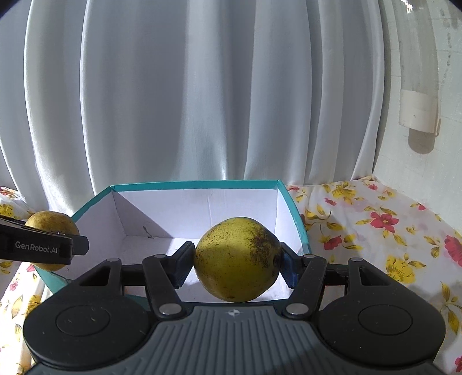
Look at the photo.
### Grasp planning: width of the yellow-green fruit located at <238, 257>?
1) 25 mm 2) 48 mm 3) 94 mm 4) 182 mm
2) 48 mm

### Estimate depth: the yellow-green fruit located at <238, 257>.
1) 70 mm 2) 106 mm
2) 106 mm

